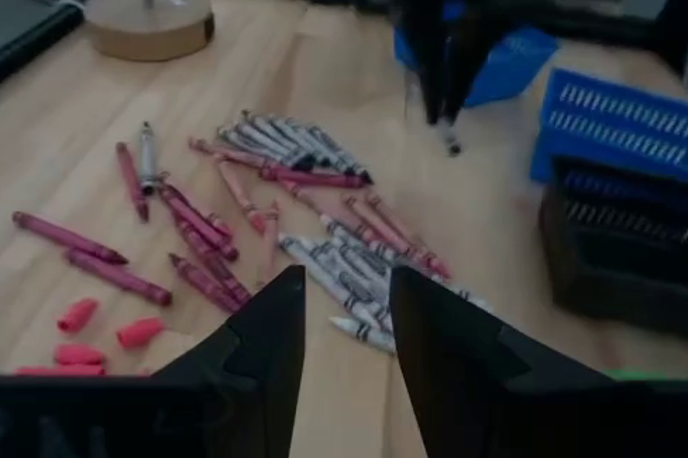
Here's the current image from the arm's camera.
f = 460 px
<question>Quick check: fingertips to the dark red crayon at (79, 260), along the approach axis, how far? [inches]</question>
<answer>6.4 inches along the approach axis.</answer>
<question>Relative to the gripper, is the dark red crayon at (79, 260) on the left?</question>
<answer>Yes.</answer>
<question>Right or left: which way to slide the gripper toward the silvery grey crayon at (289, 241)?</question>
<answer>For the silvery grey crayon at (289, 241), it's left.</answer>
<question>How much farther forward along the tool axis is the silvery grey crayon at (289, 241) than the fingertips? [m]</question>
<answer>Around 0.191 meters forward.</answer>
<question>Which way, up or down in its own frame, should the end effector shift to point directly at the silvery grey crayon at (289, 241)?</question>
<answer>The gripper should go down.</answer>
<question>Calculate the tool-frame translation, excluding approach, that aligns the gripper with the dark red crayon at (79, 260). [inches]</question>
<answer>Move 6.2 inches left and 2.9 inches down.</answer>
